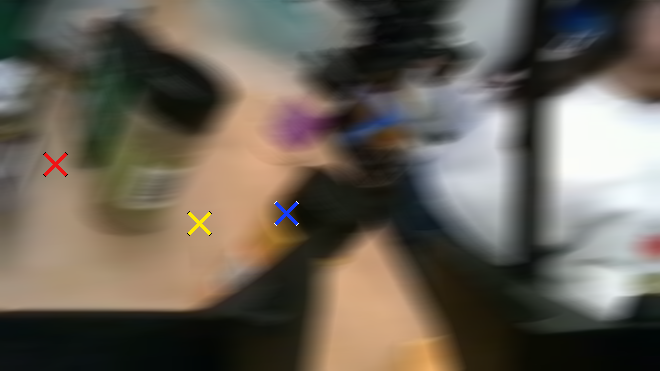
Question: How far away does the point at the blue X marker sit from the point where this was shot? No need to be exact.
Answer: 183 millimetres, roughly.

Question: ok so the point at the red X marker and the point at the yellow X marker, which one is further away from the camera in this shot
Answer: The point at the yellow X marker, by depth.

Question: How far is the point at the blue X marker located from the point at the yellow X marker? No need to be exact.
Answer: ~106 millimetres

